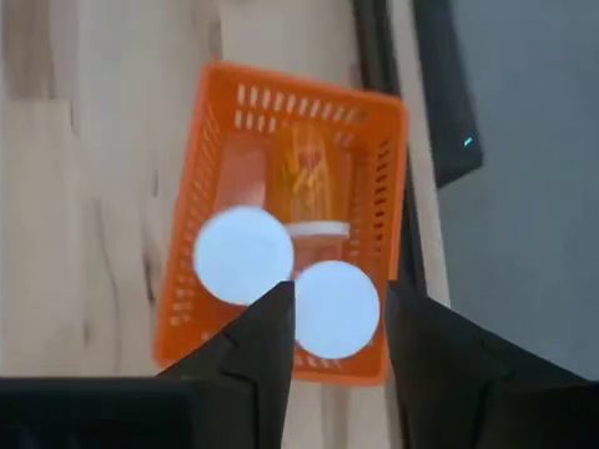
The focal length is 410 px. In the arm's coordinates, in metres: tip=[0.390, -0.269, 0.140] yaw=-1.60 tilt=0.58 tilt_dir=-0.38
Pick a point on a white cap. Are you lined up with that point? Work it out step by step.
White cap: pixel (243, 255)
Spot straight below the gripper: (267, 299)
Offset right in the image ≈ -0.021 m
Offset up in the image ≈ 0.019 m
Image right, in the arm's axes = (cos(yaw), sin(yaw)) = (cos(-1.60), sin(-1.60)) = (-0.029, -1.000)
Image up, in the arm's axes = (-sin(yaw), cos(yaw)) = (1.000, -0.029)
Move = offset right × image right + offset up × image up = -0.021 × (-0.029, -1.000) + 0.019 × (1.000, -0.029) = (0.020, 0.020) m
Target = tip + move = (0.390, -0.269) + (0.020, 0.020) = (0.410, -0.249) m
Distance to move = √(0.020² + 0.020²) = 0.028 m
Lined up (within 0.02 m)? 0.028 ≥ 0.02, so no
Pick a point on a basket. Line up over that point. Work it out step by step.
Basket: pixel (252, 100)
Spot straight below the gripper: (267, 299)
Offset right in the image ≈ -0.016 m
Offset up in the image ≈ 0.110 m
Image right, in the arm's axes = (cos(yaw), sin(yaw)) = (cos(-1.60), sin(-1.60)) = (-0.029, -1.000)
Image up, in the arm's axes = (-sin(yaw), cos(yaw)) = (1.000, -0.029)
Move = offset right × image right + offset up × image up = -0.016 × (-0.029, -1.000) + 0.110 × (1.000, -0.029) = (0.110, 0.013) m
Target = tip + move = (0.390, -0.269) + (0.110, 0.013) = (0.500, -0.256) m
Distance to move = √(0.110² + 0.013²) = 0.111 m
Lined up to begin with (within 0.02 m)? 0.111 ≥ 0.02, so no
